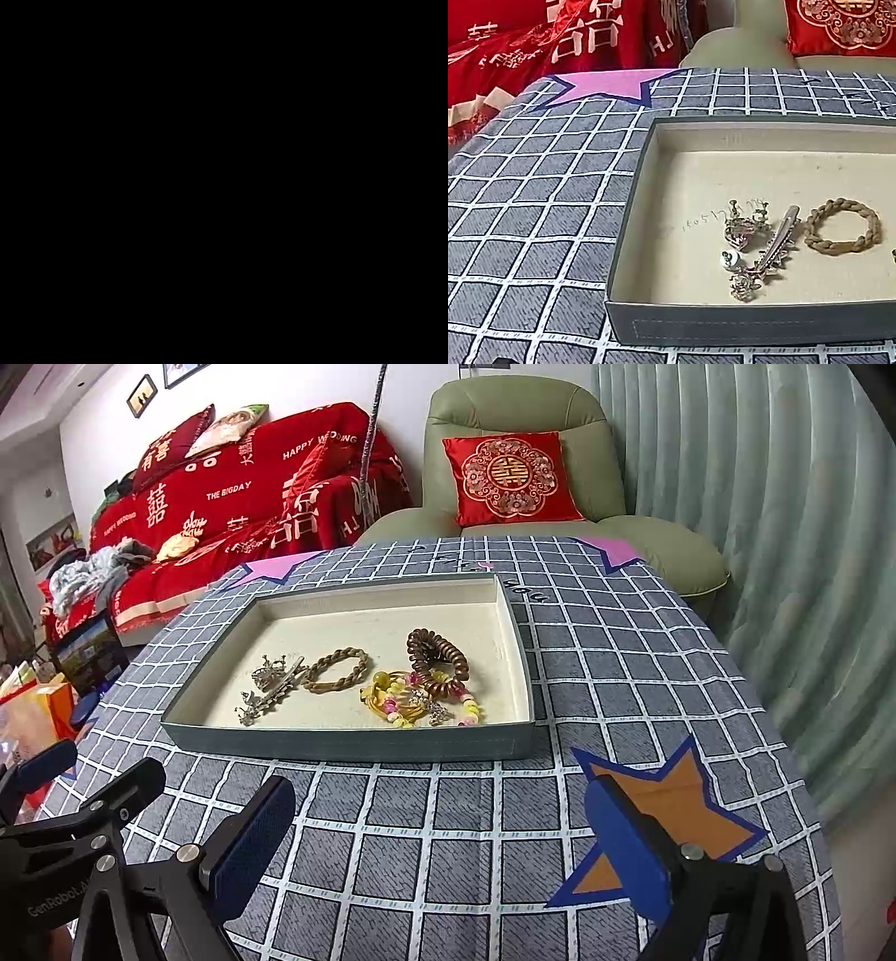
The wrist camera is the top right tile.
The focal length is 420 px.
- Which has the lower depth value, the red-covered sofa near (480, 2) or the shallow grey tray near (836, 319)? Tell me briefly.
- Going with the shallow grey tray.
- farther from camera: the point at (649, 315) or the point at (704, 0)? Tell me briefly.
- The point at (704, 0), I'd say.
- Could you tell me how far apart the shallow grey tray near (836, 319) and the point at (813, 330) really are? Tell me briefly.
- Approximately 0.5 inches.
- Is the point at (881, 237) farther from the camera than the point at (813, 330)? Write 1 for yes and 0 for no.
- 1
- How far does the red-covered sofa near (480, 2) sit from the point at (875, 263)? Tell me briefly.
- Looks like 68.8 inches.
- Tell which is farther away: the point at (682, 185) or the point at (875, 263). Tell me briefly.
- My answer is the point at (682, 185).
- Depth to the point at (678, 60), please. Tell me briefly.
- The depth is 38.6 inches.
- In three-dimensional space, how far apart are the point at (678, 60) and the point at (881, 237)? Tell me briefly.
- Estimated: 31.4 inches.
